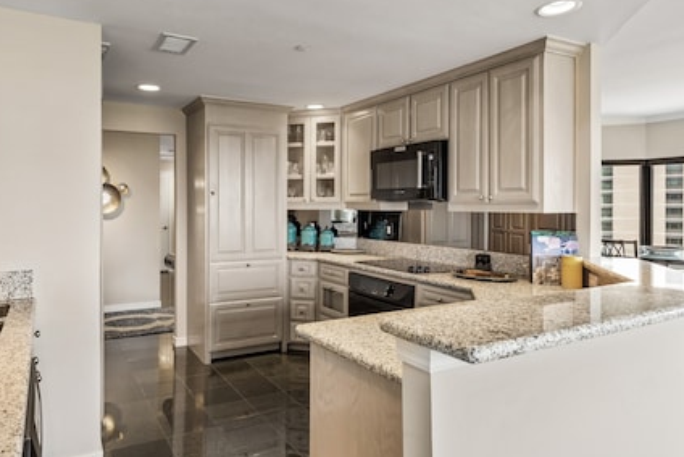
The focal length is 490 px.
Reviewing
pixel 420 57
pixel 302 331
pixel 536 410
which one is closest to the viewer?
pixel 536 410

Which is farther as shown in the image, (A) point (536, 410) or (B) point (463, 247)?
(B) point (463, 247)

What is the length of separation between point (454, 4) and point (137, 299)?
5.34 meters

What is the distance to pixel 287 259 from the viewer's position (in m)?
4.63

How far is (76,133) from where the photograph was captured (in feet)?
7.63

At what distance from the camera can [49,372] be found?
90.9 inches

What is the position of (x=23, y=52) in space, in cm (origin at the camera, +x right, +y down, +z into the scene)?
(-153, -84, 219)

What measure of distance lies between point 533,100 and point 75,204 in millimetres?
2578

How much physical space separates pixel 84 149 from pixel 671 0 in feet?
10.8

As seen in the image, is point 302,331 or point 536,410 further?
point 302,331

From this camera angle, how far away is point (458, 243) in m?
4.06

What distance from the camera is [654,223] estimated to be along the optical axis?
283 inches

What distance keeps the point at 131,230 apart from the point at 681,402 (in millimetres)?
5809

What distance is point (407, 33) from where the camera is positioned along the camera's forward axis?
2647mm

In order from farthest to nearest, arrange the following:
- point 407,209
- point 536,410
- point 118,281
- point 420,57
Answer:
point 118,281
point 407,209
point 420,57
point 536,410

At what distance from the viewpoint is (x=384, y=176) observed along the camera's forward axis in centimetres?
409

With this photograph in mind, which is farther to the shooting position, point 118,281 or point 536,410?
point 118,281

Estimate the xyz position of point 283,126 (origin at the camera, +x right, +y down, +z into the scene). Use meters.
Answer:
(-0.57, -0.96, 4.55)

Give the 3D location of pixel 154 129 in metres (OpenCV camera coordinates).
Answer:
(-1.80, -0.94, 4.48)

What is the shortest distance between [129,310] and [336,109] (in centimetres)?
366

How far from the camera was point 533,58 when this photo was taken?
9.47 feet

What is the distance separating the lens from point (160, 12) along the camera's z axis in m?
2.25

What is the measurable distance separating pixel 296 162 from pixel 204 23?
8.31 ft
